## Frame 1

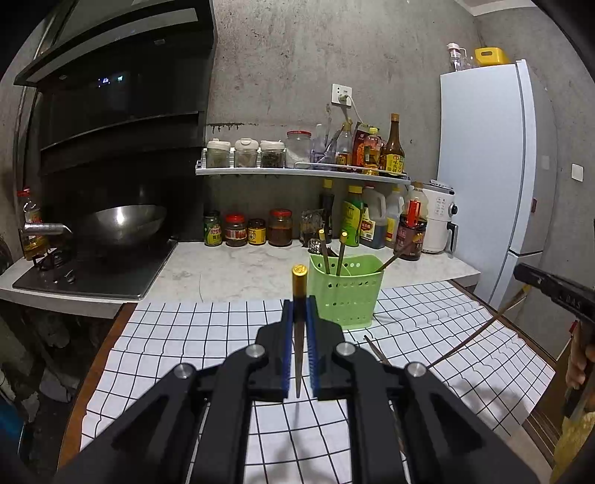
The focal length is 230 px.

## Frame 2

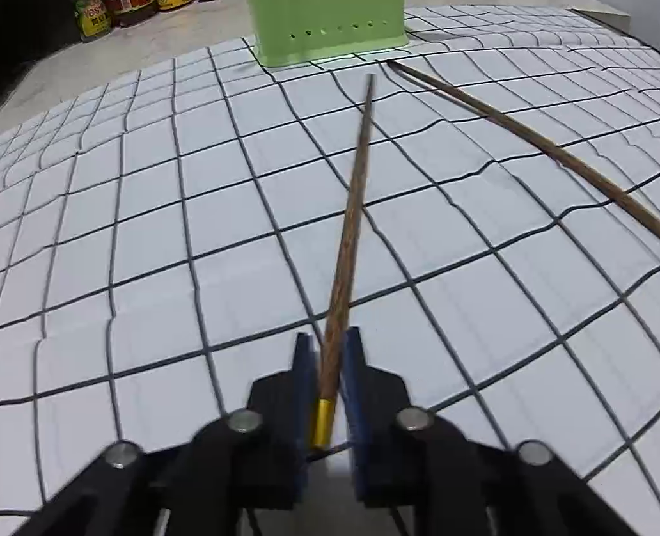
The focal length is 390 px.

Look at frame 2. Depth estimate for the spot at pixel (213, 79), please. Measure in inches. 11.8 inches.
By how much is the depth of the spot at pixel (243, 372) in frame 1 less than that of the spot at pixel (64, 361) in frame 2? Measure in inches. 2.6 inches.
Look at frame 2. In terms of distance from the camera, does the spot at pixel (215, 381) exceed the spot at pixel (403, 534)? Yes.
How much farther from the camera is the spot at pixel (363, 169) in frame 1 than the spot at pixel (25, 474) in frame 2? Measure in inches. 26.7 inches.
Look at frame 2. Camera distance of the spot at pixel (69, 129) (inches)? 10.9 inches.
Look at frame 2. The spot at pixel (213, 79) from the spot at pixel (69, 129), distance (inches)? 5.4 inches.
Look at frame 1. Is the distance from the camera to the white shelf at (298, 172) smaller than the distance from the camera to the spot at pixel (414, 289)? No.
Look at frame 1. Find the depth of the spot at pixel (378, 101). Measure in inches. 31.3 inches.
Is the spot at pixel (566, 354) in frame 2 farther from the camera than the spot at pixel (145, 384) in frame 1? No.
